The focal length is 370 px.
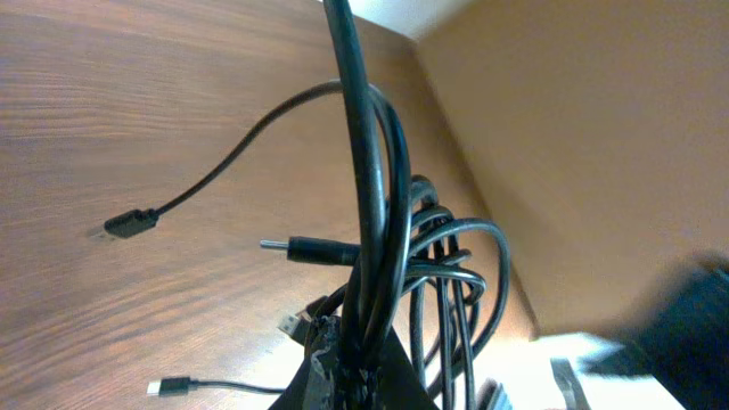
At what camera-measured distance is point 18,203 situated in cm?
24.5

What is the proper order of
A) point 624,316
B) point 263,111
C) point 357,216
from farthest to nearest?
point 624,316, point 357,216, point 263,111

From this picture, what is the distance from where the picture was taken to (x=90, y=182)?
282mm

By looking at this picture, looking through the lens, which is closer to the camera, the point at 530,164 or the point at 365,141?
the point at 365,141

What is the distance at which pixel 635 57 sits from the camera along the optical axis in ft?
2.376

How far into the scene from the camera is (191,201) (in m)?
0.340

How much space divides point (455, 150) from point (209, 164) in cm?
66.5

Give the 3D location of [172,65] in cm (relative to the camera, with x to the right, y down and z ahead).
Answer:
(-19.8, -14.4, 37.7)

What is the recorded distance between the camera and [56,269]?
248mm

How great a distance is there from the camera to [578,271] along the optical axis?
0.850 metres

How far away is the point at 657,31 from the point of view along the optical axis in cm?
69.9

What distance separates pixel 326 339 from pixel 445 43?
0.983 m

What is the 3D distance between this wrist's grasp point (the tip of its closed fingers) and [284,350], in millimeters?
292

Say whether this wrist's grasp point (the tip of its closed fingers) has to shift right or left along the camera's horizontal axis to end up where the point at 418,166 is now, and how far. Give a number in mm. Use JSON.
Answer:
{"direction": "right", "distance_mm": 105}

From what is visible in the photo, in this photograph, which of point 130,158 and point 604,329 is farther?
point 604,329

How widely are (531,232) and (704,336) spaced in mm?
762

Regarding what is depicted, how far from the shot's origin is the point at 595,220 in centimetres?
81.4

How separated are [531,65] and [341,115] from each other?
0.513 m

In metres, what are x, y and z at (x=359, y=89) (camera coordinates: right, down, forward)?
(-0.001, -0.024, 0.076)

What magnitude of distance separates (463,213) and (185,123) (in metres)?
0.596

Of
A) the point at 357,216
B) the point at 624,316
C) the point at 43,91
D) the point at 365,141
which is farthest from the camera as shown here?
the point at 624,316

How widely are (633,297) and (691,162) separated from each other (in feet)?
0.987

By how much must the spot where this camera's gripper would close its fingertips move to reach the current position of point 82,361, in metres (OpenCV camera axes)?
(-0.185, 0.069, 0.145)

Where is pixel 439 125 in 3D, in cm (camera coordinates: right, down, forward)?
(17.7, -19.2, 89.0)

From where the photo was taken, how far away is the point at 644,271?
778 millimetres

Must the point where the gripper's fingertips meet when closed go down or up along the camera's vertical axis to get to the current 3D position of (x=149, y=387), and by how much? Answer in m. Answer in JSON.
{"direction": "down", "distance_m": 0.097}
